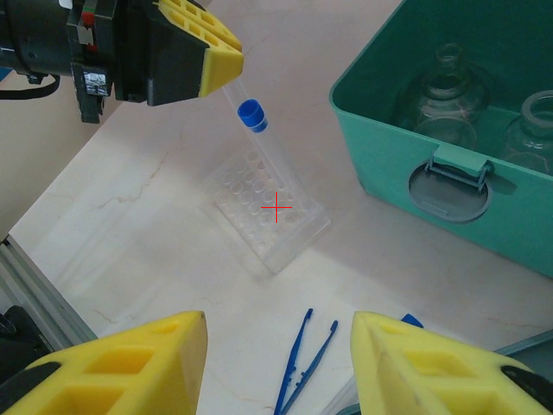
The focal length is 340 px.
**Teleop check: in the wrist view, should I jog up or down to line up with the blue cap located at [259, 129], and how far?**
17 mm up

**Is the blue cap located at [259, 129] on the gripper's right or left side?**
Left

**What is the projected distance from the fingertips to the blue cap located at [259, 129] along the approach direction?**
157 mm

